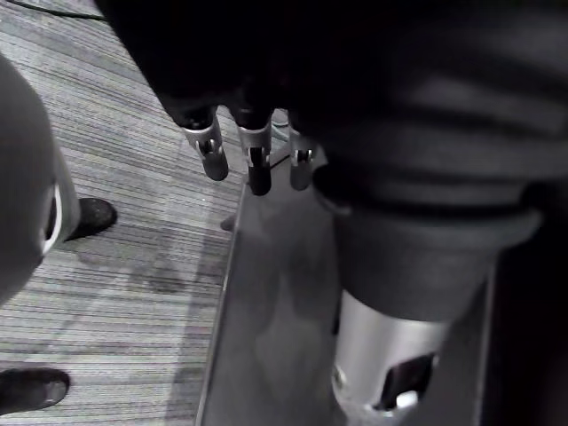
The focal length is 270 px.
Which has the larger distance to the camera, the surface at <208, 102> or the surface at <63, 28>? Format: JSON
Answer:
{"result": "surface at <63, 28>"}
Of the surface at <156, 296> and the surface at <314, 207>, which lies nearer to the camera? Format: JSON
Answer:
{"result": "surface at <314, 207>"}
Judge whether the surface at <182, 387> lies more than 0.3 m away from the camera. Format: JSON
Answer:
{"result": true}
Find which of the surface at <86, 82> and the surface at <394, 149> lies farther from the camera. Format: JSON
Answer:
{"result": "surface at <86, 82>"}
Based on this photo, what's the distance between the surface at <208, 102> and the surface at <182, 387>, in meters? Round it. Format: JSON
Answer:
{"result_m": 0.62}
